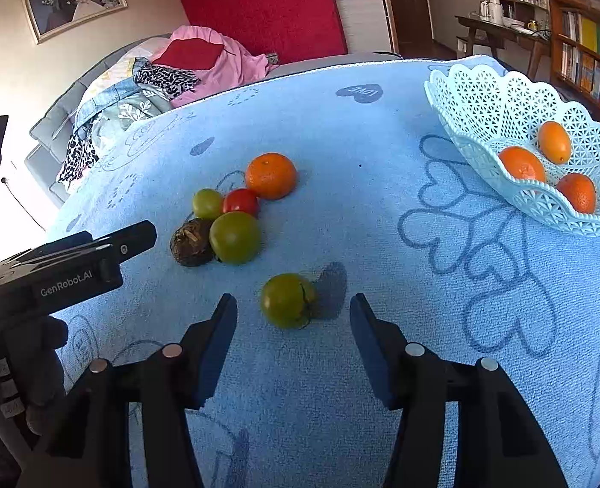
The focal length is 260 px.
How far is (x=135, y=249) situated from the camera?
0.136 m

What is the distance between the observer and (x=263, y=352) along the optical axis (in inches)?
5.33

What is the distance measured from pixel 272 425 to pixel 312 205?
0.483ft

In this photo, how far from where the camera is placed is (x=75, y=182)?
3.446ft

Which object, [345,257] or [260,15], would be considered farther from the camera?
[260,15]

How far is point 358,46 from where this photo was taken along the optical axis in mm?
2400

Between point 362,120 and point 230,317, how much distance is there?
0.232m

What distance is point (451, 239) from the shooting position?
0.144 meters

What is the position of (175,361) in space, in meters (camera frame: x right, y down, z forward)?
(-0.038, 0.037, 0.070)

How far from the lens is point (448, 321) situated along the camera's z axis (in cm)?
11.7

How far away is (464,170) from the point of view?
17.3cm

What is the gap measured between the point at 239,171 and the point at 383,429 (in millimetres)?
238

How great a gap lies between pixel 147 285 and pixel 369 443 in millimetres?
188

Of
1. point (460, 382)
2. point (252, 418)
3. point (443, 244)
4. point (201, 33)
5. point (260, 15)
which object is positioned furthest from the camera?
point (260, 15)

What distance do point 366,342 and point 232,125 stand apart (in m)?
0.313

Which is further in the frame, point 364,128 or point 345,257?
point 364,128

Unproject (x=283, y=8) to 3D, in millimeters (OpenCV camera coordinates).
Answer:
(-154, -2515, 1969)

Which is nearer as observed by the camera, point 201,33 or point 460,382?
point 460,382

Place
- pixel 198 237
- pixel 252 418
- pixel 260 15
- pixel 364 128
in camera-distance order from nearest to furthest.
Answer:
pixel 252 418 < pixel 198 237 < pixel 364 128 < pixel 260 15

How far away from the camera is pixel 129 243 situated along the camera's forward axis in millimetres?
131

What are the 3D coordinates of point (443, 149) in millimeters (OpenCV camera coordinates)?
(125, -80, 193)

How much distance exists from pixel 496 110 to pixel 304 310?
0.261m

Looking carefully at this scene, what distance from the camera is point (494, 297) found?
11.3 cm
